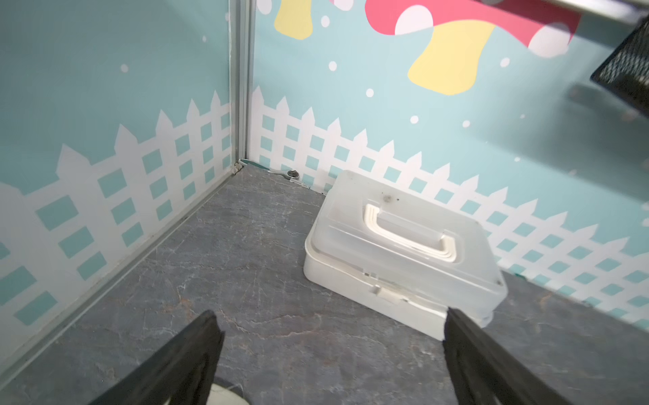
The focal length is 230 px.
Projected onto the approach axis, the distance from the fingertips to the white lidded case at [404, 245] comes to 16.8 cm.
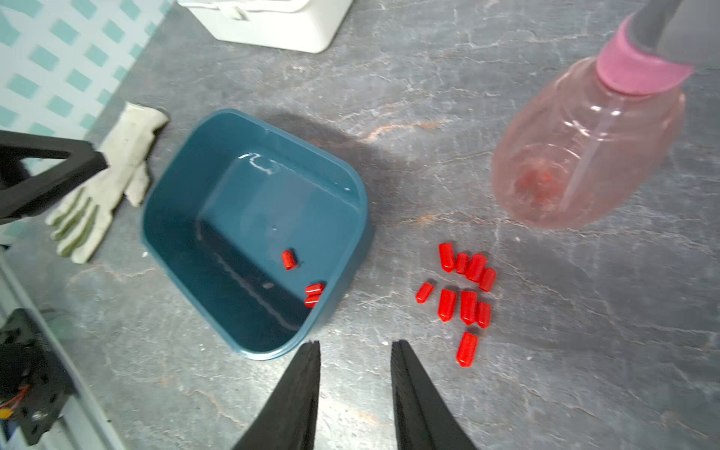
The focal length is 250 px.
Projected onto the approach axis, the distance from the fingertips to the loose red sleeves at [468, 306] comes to 9.0 cm.
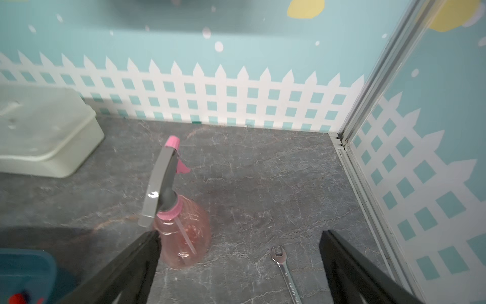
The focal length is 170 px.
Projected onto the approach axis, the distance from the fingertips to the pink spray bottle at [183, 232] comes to 8.8 cm.
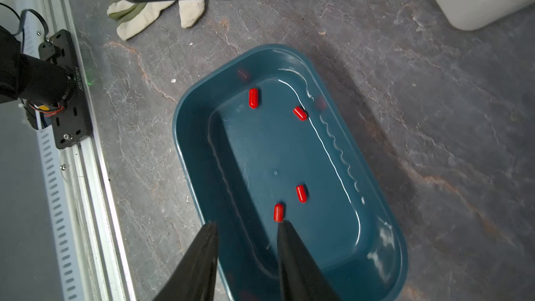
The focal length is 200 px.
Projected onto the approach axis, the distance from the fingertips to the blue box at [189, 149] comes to 13.0 cm.
